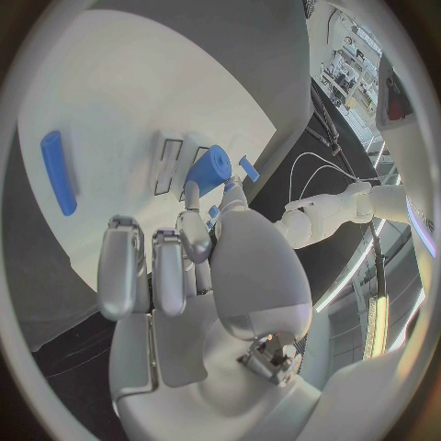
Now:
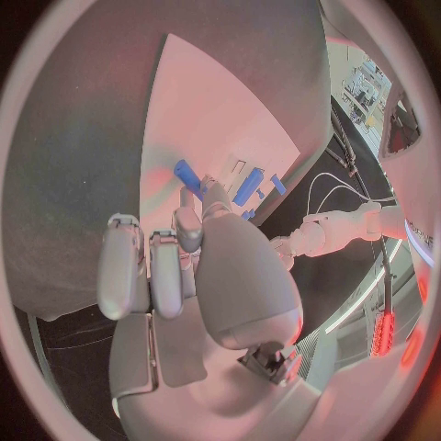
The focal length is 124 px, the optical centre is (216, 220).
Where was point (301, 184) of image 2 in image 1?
[281, 166]
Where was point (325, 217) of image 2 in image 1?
[310, 202]
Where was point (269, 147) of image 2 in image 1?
[228, 119]
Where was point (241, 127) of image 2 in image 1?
[162, 89]
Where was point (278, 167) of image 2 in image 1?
[249, 148]
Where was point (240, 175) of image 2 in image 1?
[181, 163]
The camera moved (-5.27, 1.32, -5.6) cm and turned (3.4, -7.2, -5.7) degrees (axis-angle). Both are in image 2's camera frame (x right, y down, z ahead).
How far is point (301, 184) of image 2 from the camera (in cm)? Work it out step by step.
Same point in image 1: (281, 166)
Lens distortion: too large to triangulate
Depth by eye ~ 65.6 cm
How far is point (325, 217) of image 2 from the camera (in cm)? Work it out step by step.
Same point in image 1: (310, 202)
Lens distortion: too large to triangulate
Depth by eye ~ 29.5 cm
